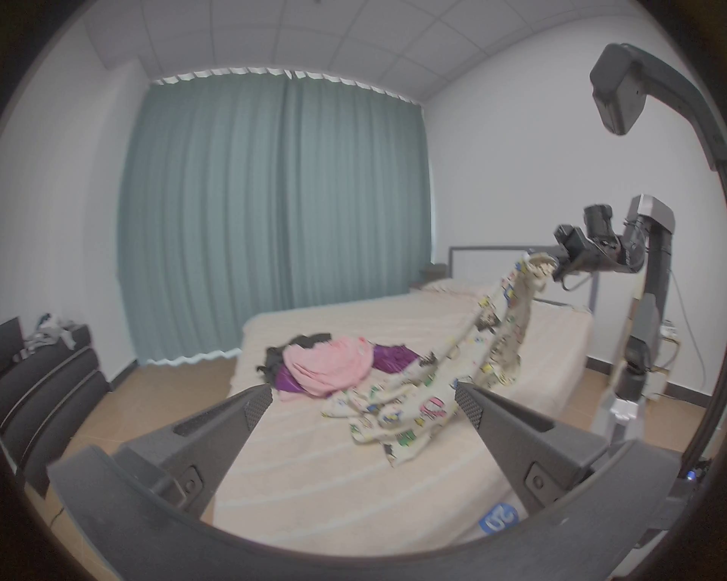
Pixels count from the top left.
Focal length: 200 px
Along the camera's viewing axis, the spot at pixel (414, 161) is 2.1 m out.
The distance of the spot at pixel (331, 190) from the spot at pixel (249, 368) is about 1.6 m.
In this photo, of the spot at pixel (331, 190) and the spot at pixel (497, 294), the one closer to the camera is the spot at pixel (497, 294).
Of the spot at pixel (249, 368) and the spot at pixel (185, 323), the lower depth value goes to the spot at pixel (249, 368).
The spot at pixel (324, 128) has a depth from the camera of 1.6 m.
